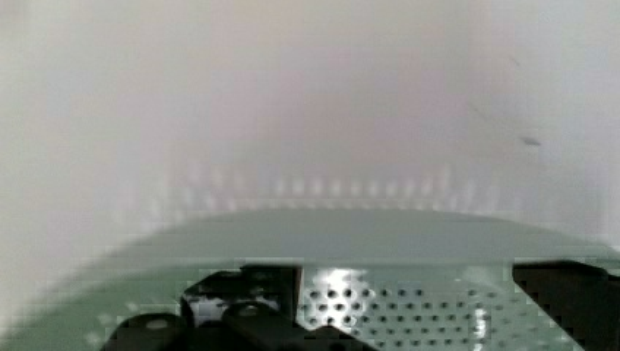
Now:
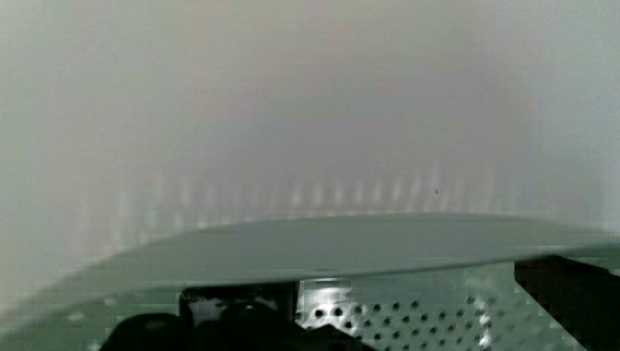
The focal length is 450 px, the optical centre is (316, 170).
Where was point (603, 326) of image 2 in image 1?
on the gripper
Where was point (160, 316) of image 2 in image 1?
on the gripper
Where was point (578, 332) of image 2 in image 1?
on the gripper
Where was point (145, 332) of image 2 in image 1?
on the gripper
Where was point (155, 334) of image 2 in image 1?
on the gripper
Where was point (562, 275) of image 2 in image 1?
on the gripper
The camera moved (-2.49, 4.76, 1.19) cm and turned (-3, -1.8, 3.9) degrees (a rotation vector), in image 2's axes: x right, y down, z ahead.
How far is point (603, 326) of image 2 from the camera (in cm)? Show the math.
Match in image 1: it moves with the camera, so can't triangulate
Depth ≈ 12.2 cm
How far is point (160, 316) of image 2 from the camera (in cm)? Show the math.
Match in image 1: it moves with the camera, so can't triangulate
Depth ≈ 9.7 cm
